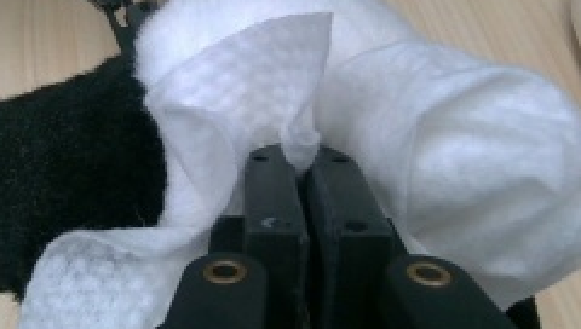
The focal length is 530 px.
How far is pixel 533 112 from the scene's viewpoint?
98 millimetres

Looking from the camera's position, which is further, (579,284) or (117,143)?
(579,284)

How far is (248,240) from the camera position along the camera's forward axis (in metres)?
0.075

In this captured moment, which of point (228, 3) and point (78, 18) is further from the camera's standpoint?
point (78, 18)

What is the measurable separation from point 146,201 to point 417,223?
61mm

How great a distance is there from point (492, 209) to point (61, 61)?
0.234 meters

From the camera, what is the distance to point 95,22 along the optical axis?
273 millimetres

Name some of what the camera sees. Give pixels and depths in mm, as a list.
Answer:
- white textured wipe (250,76): 111 mm

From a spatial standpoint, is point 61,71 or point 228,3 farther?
point 61,71

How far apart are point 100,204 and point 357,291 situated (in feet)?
0.236

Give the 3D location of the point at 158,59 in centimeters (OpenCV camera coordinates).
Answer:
(-3.2, -2.6, 12.6)

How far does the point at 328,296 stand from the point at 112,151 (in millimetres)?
73

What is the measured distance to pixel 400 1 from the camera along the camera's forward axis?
0.956ft

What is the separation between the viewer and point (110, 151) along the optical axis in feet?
0.414

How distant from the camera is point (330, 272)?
0.076 meters

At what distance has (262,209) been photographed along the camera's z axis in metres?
0.082

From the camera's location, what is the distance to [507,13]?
29.2 centimetres

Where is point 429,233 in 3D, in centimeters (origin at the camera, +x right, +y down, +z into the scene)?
(2.5, 1.3, 10.0)
